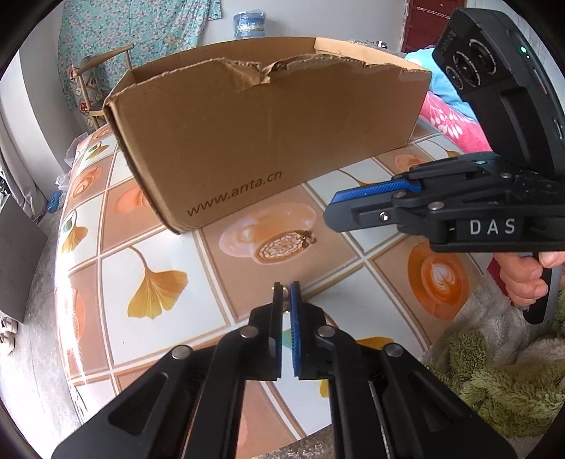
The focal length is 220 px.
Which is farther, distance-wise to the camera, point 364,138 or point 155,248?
point 364,138

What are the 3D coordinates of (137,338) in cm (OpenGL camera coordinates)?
(-9.4, -6.5, -10.7)

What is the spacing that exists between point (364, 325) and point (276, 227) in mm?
90

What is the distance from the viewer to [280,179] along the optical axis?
165 mm

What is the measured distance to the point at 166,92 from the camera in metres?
0.071

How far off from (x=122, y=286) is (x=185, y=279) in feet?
0.177

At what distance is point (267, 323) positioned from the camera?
8.7cm

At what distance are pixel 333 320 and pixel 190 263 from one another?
0.330 feet

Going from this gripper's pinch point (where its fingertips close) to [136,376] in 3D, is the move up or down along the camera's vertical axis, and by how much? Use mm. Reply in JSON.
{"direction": "down", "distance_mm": 52}

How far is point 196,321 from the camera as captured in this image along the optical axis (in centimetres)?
11.8

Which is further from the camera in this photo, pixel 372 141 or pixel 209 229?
pixel 372 141

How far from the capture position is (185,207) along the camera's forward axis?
0.132 meters

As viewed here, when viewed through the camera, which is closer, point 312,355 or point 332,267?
point 312,355

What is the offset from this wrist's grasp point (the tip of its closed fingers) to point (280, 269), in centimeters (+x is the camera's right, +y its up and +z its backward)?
(-0.2, 1.4, -0.8)

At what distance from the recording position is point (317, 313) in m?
0.095

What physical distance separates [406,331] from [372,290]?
37mm

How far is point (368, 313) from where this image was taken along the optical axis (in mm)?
122

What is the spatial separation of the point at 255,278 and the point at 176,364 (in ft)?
0.264

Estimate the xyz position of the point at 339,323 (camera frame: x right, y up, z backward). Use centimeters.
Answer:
(3.3, -5.1, -11.9)

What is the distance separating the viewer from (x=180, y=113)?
84 millimetres

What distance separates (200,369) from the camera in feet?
0.216

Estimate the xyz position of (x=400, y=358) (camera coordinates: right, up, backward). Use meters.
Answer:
(0.042, -0.043, -0.061)

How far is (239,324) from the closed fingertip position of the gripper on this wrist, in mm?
32

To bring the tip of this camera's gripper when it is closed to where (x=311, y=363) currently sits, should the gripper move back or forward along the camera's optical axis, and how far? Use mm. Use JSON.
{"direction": "back", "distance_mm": 60}

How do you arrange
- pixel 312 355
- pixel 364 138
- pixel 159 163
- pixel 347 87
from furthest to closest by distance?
pixel 364 138 > pixel 347 87 > pixel 159 163 > pixel 312 355

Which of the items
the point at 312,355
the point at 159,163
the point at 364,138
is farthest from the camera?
the point at 364,138
